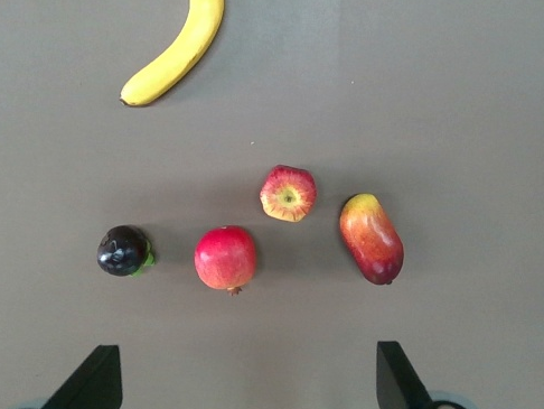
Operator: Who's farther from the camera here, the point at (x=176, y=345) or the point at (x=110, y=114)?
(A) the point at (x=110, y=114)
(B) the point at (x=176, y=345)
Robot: B
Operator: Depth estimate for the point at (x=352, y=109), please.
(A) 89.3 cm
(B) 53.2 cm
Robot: B
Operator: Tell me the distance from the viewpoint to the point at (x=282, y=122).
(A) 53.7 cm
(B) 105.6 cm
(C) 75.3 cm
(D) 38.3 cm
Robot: A
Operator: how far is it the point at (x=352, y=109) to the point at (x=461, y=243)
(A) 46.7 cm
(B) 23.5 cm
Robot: B
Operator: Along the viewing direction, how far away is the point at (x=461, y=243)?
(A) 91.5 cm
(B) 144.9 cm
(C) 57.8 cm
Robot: C
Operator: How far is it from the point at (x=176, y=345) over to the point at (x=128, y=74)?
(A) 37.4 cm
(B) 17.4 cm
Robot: A
